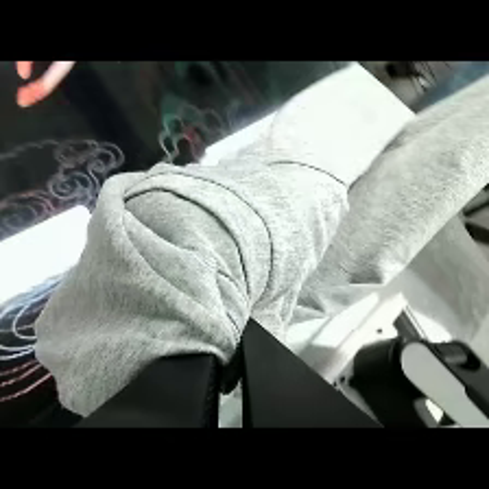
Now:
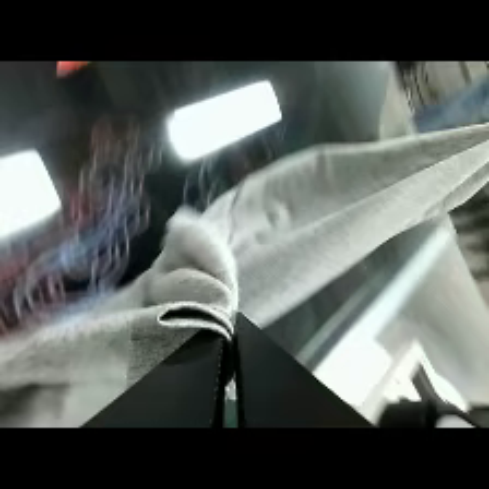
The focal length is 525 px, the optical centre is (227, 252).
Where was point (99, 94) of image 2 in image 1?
[57, 122]
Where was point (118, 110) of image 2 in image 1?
[75, 131]
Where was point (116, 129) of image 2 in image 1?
[75, 147]
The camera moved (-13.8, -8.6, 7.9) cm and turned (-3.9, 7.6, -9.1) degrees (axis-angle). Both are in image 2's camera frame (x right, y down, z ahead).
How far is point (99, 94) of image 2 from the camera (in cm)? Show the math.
Match in image 1: (57, 122)
Lens distortion: small
With the camera's turn undone = (57, 122) rotated by (3.9, -7.6, 9.1) degrees = (0, 42)
Parallax in x = 0 - 99 = -99 px
Pixels from centre = 0 - 227 = -227 px
Depth = (focal length * move right - pixels from centre * move ahead) / parallax = (525 * (-13.8) - (-227) * 7.9) / (-99) = (-7245 - (-1793.3)) / (-99) = -5451.7 / (-99) = 55.1 cm
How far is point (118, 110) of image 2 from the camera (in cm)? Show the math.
Match in image 1: (75, 131)
Lens distortion: small
With the camera's turn undone = (75, 131) rotated by (3.9, -7.6, 9.1) degrees = (18, 56)
Parallax in x = 18 - 118 = -100 px
Pixels from centre = 18 - 227 = -209 px
Depth = (focal length * move right - pixels from centre * move ahead) / parallax = (525 * (-13.8) - (-209) * 7.9) / (-100) = (-7245 - (-1651.1)) / (-100) = -5593.9 / (-100) = 55.9 cm
